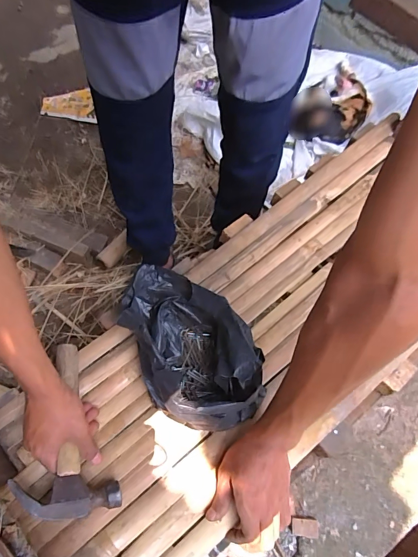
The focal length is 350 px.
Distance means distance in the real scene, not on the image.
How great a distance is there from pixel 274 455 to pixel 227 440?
0.223 feet

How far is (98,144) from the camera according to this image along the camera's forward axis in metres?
1.334

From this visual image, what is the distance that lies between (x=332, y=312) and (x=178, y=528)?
0.318 m

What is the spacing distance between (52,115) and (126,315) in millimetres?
1219

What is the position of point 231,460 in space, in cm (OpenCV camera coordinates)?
(2.7, 22.1, 40.1)

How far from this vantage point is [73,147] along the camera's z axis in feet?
4.379

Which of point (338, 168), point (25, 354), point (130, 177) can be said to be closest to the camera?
point (25, 354)

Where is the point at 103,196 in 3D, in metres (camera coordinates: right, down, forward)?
(-0.359, -0.260, 1.206)

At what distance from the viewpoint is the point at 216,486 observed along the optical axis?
410 millimetres

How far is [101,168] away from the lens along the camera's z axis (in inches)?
50.11

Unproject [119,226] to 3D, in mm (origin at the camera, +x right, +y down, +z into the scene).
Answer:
(-294, -156, 1148)

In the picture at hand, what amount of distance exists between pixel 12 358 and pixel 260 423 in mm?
283

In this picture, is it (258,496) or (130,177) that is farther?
(130,177)

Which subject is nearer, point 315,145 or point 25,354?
point 25,354

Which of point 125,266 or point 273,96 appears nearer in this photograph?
point 273,96

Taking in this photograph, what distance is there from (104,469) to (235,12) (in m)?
0.604

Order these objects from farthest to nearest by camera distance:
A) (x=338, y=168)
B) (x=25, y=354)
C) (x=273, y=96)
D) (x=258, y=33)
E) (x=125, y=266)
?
(x=125, y=266)
(x=338, y=168)
(x=273, y=96)
(x=258, y=33)
(x=25, y=354)

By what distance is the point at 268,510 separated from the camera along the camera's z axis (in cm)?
37.9

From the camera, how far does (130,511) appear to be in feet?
1.266

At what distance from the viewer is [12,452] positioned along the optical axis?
39.9cm

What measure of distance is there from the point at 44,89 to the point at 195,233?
34.63 inches

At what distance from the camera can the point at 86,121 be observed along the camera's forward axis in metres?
1.387

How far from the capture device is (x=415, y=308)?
0.256m
